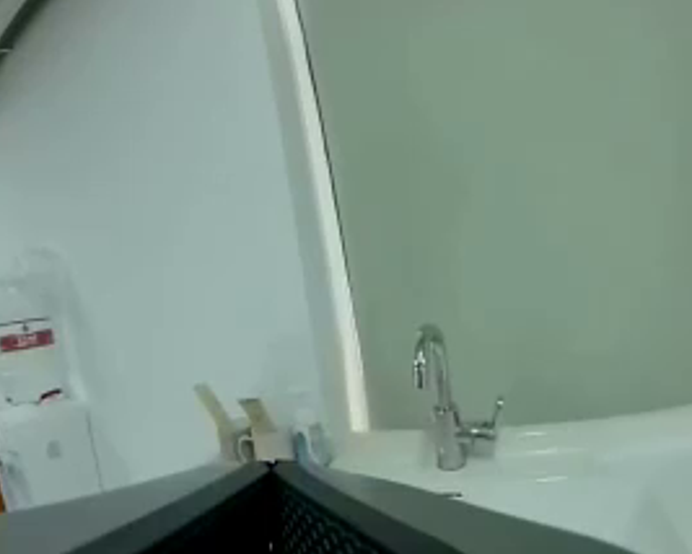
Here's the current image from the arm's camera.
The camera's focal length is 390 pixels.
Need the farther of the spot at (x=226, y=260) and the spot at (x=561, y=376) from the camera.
spot at (x=226, y=260)
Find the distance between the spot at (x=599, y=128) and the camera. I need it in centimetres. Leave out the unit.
69.2
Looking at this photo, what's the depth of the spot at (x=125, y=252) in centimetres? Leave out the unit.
103.0
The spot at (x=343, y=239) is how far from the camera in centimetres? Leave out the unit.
91.4
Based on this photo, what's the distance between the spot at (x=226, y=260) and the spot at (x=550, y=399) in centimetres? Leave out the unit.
75.5
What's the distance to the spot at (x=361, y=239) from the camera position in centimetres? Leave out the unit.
89.7
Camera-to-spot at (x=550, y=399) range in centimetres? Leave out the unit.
74.3
